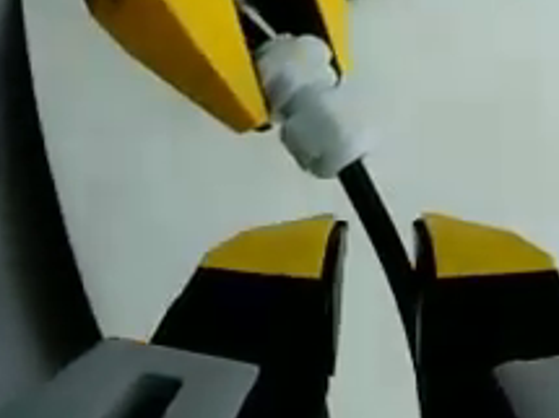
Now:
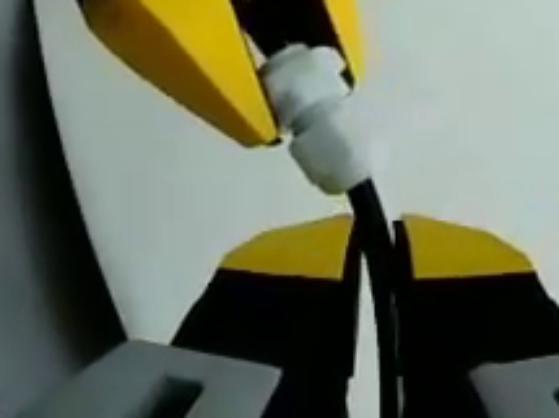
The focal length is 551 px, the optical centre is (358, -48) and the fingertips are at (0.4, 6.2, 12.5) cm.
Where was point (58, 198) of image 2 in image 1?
[38, 198]
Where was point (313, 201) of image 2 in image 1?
[290, 206]
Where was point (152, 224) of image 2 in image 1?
[129, 227]
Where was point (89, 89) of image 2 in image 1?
[77, 89]
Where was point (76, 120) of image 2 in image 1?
[59, 123]
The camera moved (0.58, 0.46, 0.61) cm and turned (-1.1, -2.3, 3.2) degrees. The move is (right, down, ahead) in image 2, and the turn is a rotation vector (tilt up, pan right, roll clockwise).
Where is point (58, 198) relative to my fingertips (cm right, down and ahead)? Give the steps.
In image 1: (38, 198)
Lens distortion: too large to triangulate
Depth ≈ 25.5 cm
Right of the camera ≈ -16.9 cm
Down from the camera ≈ 13.9 cm
From the fingertips = (right, down, depth) - fingertips = (-16.9, 13.9, 25.5) - (0.4, 6.2, 12.5) = (-17.3, 7.7, 13.0) cm
Between the fingers? no
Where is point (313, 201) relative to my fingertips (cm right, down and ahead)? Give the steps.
In image 1: (290, 206)
Lens distortion: too large to triangulate
Depth ≈ 28.5 cm
Right of the camera ≈ -2.5 cm
Down from the camera ≈ 13.9 cm
From the fingertips = (right, down, depth) - fingertips = (-2.5, 13.9, 28.5) - (0.4, 6.2, 12.5) = (-2.9, 7.7, 16.0) cm
Between the fingers? no
